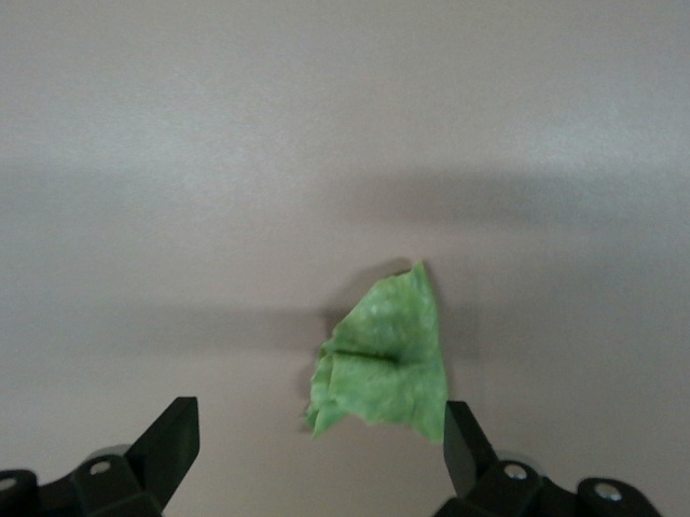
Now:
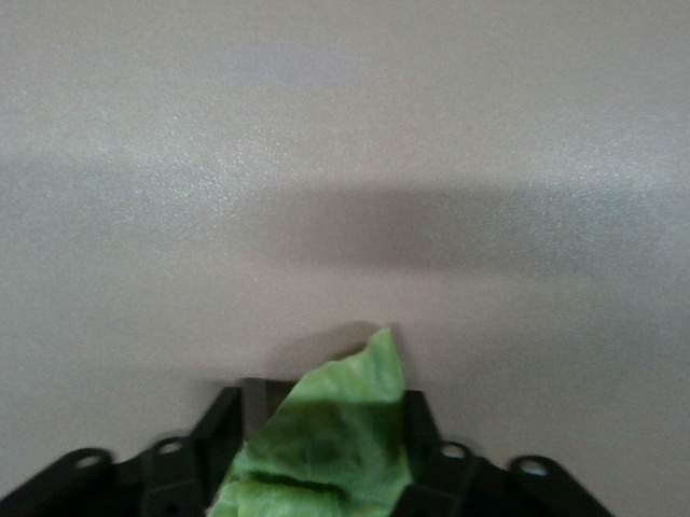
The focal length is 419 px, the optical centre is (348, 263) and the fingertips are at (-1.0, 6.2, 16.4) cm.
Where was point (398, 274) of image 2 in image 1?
[426, 227]
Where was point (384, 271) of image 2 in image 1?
[417, 226]
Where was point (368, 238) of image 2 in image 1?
[407, 206]
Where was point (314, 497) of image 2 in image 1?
[377, 359]
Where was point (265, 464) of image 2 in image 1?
[347, 345]
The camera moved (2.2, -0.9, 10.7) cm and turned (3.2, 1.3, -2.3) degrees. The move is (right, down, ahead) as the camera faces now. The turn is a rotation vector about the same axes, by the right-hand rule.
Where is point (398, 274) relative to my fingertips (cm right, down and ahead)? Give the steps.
Same point in image 1: (426, 227)
Lens distortion: small
With the camera's turn undone = (426, 227) rotated by (-3.2, -1.3, 2.3) degrees = (417, 254)
Shift in y = 254 - 274 = -20 px
Pixels from centre = 254 - 263 = -9 px
Depth = (focal length · move down - pixels from centre · move ahead) / shift = (419 · (-0.9) - (-9) · 10.7) / (-20) = (-377.1 - (-96.3)) / (-20) = -280.8 / (-20) = 14.0 cm
Right of the camera = (x - centre x) · depth / focal length = (398 - 348) · 14.0 / 419 = 1.7 cm
Down from the camera = (y - centre y) · depth / focal length = (274 - 263) · 14.0 / 419 = 0.4 cm
From the fingertips = (right, down, depth) - fingertips = (1.7, 0.4, 14.0) - (-1.0, 6.2, 16.4) = (2.7, -5.8, -2.4) cm
Between the fingers? no
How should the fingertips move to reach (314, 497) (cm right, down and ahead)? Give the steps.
Same point in image 1: (377, 359)
Lens distortion: small
With the camera's turn undone = (377, 359) rotated by (-3.2, -1.3, 2.3) degrees = (363, 385)
Shift in y = 385 - 497 = -112 px
Pixels from centre = 385 - 263 = 122 px
Depth = (focal length · move down - pixels from centre · move ahead) / shift = (419 · (-0.9) - 122 · 10.7) / (-112) = (-377.1 - 1305.4) / (-112) = -1682.5 / (-112) = 15.0 cm
Right of the camera = (x - centre x) · depth / focal length = (314 - 348) · 15.0 / 419 = -1.2 cm
Down from the camera = (y - centre y) · depth / focal length = (497 - 263) · 15.0 / 419 = 8.4 cm
From the fingertips = (right, down, depth) - fingertips = (-1.2, 8.4, 15.0) - (-1.0, 6.2, 16.4) = (-0.2, 2.2, -1.4) cm
Between the fingers? no
